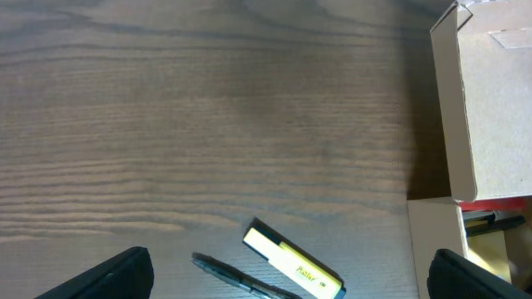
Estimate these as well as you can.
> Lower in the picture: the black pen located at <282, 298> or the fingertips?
In the picture, the black pen located at <282, 298> appears lower than the fingertips.
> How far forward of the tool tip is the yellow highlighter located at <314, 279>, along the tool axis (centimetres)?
That'd be 14.7 cm.
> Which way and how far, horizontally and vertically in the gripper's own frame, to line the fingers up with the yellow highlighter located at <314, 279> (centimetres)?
You'd move 2.6 cm right and 16.9 cm down.
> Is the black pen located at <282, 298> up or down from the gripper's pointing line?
The gripper should go down.
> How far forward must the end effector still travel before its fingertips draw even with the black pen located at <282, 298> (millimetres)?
142 mm forward.
